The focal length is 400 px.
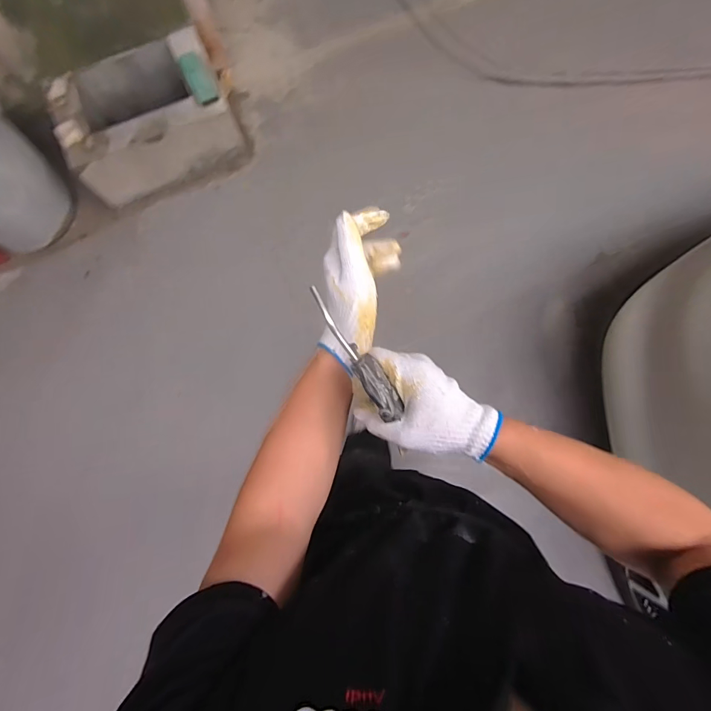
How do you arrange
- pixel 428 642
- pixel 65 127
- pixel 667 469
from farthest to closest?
pixel 65 127 → pixel 667 469 → pixel 428 642

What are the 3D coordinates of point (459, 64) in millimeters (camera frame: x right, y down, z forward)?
(440, -1238, 1688)

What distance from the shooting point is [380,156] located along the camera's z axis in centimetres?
183.7

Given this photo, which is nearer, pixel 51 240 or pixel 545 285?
pixel 545 285

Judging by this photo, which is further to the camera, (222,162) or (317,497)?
(222,162)

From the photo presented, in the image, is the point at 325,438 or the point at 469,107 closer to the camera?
the point at 325,438

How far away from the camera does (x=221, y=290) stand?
1.705 m

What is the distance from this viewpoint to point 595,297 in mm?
1456

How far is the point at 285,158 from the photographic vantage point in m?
1.720

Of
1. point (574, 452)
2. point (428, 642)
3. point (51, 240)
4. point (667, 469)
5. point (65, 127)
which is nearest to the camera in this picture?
point (428, 642)

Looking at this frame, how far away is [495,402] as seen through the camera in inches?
59.41

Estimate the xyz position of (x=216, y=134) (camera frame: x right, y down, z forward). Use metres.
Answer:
(-0.538, -0.857, 1.542)

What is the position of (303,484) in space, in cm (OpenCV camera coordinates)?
(-5.0, 12.3, 37.8)

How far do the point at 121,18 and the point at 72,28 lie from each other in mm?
155

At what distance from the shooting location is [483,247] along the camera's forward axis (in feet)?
5.032

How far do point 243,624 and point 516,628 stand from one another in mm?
171

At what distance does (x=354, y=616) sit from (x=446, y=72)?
2.048m

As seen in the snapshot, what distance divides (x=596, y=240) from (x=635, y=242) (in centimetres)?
12.0

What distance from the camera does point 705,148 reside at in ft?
4.198

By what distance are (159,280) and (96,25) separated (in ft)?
2.759

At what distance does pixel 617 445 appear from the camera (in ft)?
3.315

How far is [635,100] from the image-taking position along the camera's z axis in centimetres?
176.1

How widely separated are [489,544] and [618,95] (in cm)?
219.2
